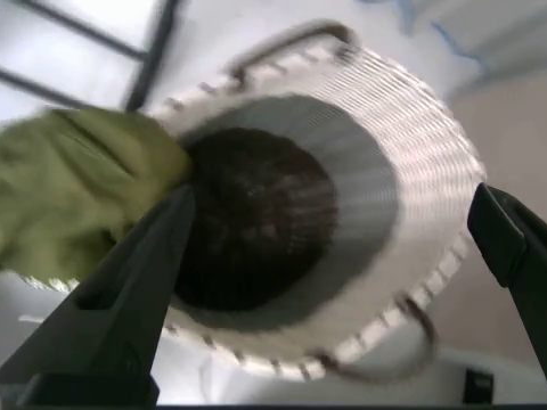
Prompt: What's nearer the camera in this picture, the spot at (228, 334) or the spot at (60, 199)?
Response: the spot at (60, 199)

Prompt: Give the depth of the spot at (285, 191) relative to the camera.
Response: about 820 millimetres

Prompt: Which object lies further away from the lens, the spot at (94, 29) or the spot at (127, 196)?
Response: the spot at (94, 29)

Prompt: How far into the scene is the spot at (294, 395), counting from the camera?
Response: about 810 millimetres

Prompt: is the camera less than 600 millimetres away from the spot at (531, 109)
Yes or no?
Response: no

